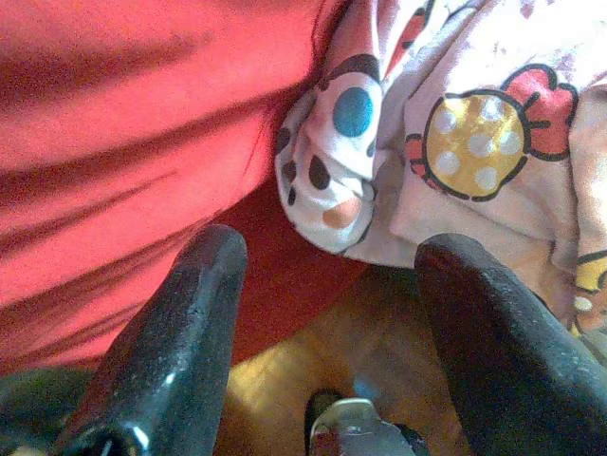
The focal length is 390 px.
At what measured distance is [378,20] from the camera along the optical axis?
0.217m

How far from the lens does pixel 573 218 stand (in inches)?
8.58

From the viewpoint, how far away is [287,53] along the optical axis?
20.8 centimetres

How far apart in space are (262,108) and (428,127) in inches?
4.13

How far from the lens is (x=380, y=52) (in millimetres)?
216

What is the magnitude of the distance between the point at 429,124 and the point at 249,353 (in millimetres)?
442

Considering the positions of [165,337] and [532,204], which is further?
[532,204]

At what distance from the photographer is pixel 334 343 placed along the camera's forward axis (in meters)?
0.628

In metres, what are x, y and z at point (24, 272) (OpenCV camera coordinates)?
(-0.123, 0.019, 0.168)

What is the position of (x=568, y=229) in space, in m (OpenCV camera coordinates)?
(0.157, 0.001, 0.221)

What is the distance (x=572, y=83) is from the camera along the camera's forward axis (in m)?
0.206

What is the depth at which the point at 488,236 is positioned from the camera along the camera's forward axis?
24.9cm

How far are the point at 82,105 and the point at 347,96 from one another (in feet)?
0.462

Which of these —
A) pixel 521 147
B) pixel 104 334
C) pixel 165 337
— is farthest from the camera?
pixel 104 334

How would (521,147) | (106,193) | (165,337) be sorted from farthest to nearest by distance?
(521,147) → (106,193) → (165,337)

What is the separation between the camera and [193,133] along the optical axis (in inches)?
7.54

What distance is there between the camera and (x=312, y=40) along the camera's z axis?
0.721 ft

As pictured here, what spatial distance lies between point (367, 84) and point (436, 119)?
0.169 ft

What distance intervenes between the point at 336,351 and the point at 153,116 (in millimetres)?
540

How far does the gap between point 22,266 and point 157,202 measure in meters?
0.065

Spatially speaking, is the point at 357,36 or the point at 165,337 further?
the point at 357,36

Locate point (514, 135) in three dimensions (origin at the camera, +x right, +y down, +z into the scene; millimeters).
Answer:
(124, -54, 219)

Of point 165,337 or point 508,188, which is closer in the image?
point 165,337
